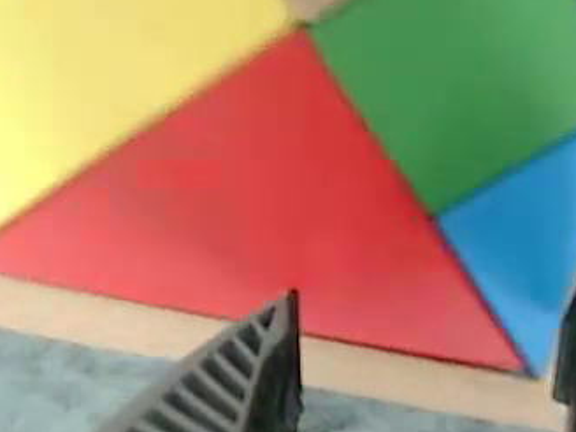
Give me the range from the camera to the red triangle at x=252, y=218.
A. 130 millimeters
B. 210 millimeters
A

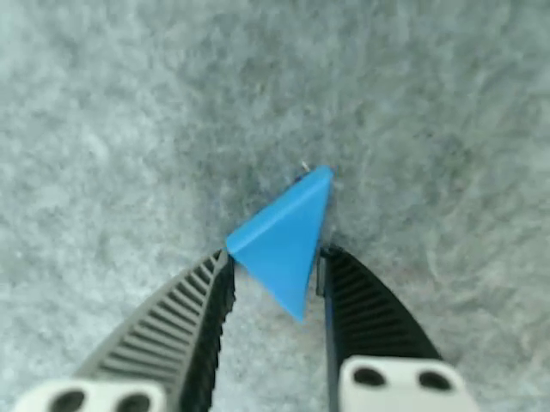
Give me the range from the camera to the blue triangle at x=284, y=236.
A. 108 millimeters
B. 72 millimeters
A

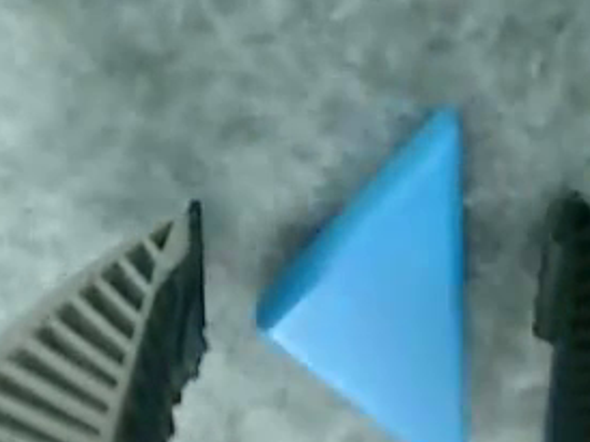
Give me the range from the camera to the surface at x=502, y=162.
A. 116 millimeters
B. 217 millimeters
A

